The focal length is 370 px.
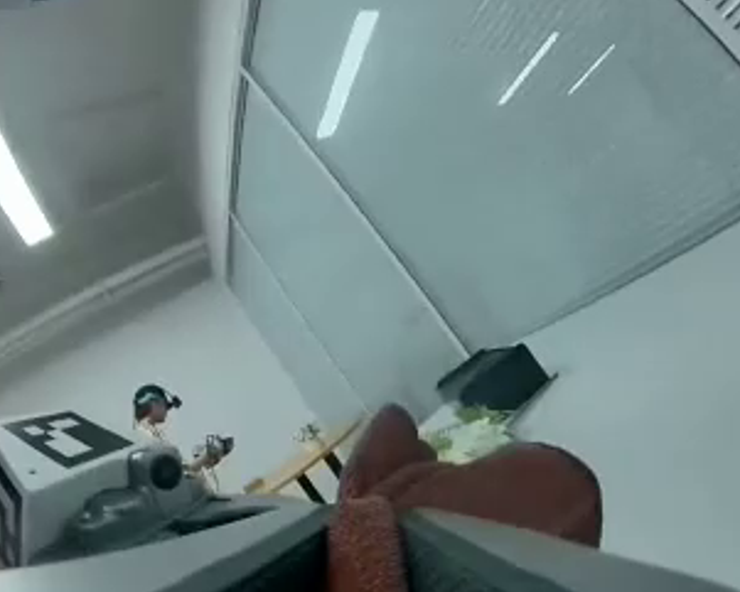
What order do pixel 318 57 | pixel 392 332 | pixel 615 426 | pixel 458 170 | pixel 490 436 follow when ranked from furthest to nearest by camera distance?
pixel 392 332 > pixel 318 57 > pixel 458 170 > pixel 490 436 > pixel 615 426

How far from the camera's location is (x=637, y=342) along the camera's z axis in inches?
17.75

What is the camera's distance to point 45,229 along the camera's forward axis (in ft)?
6.417

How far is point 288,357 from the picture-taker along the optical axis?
9.566 ft

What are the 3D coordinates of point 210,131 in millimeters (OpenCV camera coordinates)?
(-942, -992, 2057)

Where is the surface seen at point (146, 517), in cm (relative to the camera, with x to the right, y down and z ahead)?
(-10.4, 10.0, 13.9)

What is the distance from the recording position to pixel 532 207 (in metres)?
0.871

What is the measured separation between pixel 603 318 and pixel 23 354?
4.027 m

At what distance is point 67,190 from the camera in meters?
2.604

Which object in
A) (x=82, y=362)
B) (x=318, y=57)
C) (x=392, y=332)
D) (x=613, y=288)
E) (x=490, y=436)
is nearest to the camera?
(x=490, y=436)

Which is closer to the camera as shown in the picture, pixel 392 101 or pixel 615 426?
pixel 615 426

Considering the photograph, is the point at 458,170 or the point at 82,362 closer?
the point at 458,170

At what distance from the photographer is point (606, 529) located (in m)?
0.209

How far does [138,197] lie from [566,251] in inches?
124.71

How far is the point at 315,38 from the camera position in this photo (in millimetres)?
1135

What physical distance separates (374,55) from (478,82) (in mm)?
358

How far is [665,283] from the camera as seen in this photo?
0.568 metres

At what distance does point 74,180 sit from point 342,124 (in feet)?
8.917

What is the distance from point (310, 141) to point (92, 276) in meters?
2.691

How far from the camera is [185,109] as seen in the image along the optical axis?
2.232m

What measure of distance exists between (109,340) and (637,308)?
3.603 m

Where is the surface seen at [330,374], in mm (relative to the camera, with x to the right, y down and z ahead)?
(-257, 511, 2382)

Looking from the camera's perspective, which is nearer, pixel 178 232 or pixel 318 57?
pixel 318 57
